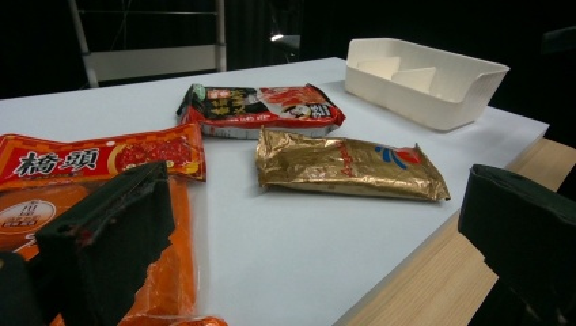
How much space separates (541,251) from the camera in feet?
0.21

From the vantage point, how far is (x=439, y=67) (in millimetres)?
530

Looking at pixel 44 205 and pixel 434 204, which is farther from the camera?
pixel 434 204

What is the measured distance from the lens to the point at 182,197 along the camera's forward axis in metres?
0.25

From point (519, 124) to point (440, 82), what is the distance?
0.15 m

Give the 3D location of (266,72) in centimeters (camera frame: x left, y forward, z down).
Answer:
(4.3, 63.3, -19.4)

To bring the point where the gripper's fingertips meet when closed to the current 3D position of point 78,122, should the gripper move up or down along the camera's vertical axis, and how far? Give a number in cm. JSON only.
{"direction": "up", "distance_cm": 5.7}

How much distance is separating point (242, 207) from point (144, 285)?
0.356ft

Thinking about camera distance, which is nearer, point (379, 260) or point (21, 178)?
point (379, 260)

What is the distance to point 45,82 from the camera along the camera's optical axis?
1.79 metres

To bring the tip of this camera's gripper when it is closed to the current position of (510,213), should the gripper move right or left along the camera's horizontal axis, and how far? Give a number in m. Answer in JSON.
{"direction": "right", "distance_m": 0.043}

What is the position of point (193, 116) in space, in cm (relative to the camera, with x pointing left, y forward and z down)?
(11.1, 34.9, -5.5)

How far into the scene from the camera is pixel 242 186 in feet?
0.94

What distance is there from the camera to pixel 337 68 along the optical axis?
722 mm

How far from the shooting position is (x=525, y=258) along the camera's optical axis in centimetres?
6.7

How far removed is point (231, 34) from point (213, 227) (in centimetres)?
245.8

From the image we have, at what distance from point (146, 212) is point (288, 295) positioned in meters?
0.15

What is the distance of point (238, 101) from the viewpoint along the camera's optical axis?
0.42 m

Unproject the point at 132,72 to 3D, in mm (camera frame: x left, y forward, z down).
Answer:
(876, 1661, -512)

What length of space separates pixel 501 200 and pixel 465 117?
44.6cm

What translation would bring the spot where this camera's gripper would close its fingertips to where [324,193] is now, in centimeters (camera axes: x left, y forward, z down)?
(-2.6, 17.9, 2.4)

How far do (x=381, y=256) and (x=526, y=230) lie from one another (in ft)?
0.57

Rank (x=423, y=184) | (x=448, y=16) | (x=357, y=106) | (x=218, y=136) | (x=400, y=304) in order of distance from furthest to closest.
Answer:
1. (x=448, y=16)
2. (x=357, y=106)
3. (x=218, y=136)
4. (x=423, y=184)
5. (x=400, y=304)

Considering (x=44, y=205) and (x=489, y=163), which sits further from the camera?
(x=489, y=163)

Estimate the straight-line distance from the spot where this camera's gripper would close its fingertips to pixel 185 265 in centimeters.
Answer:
12.8

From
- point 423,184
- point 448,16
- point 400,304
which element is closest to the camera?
point 400,304

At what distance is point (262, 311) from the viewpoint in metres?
0.18
